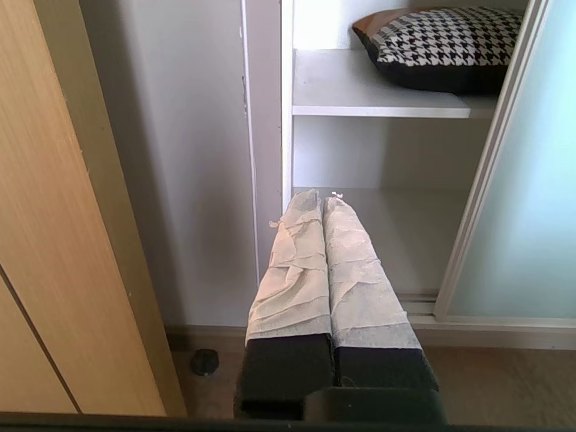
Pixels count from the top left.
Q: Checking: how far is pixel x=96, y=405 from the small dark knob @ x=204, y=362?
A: 0.31 m.
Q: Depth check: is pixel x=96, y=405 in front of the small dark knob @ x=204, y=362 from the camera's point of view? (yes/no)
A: Yes.
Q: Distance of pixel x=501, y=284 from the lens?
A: 0.82 m.
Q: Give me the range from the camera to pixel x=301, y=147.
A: 1.26 m.
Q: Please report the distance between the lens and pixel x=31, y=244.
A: 0.36 m.
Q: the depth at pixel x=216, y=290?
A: 0.79 m.
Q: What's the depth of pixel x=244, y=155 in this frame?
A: 0.63 m.
